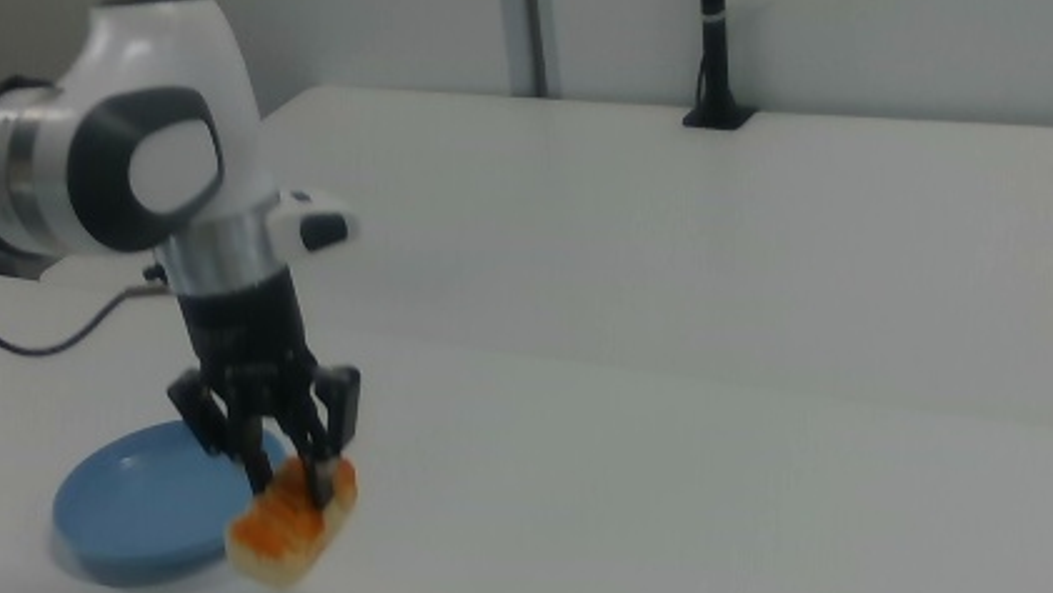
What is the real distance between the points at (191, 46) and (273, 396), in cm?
23.6
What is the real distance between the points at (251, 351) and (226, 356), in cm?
1.7
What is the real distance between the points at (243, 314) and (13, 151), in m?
0.183
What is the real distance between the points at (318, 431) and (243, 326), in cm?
10.8
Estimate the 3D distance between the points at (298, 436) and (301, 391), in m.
0.032
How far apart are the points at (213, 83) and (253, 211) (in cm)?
8.2
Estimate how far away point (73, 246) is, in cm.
85.6
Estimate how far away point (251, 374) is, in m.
1.010
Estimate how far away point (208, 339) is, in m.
0.973
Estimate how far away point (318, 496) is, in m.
1.046
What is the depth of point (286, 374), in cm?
100.0
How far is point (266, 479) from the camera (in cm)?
107.0
